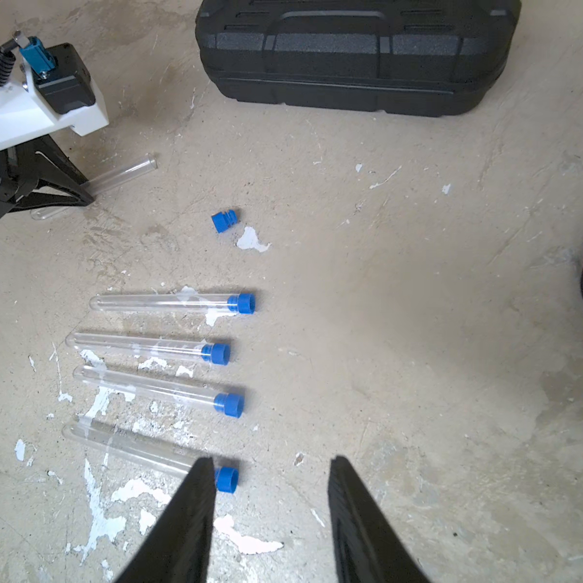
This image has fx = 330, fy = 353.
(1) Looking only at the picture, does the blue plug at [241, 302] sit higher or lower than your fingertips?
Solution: higher
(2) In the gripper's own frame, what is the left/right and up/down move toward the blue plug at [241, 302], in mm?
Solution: 24 to the left / 38 down
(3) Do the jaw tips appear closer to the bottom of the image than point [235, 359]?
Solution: yes
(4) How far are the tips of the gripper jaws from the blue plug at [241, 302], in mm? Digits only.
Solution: 175
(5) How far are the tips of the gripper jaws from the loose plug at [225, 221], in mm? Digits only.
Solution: 225
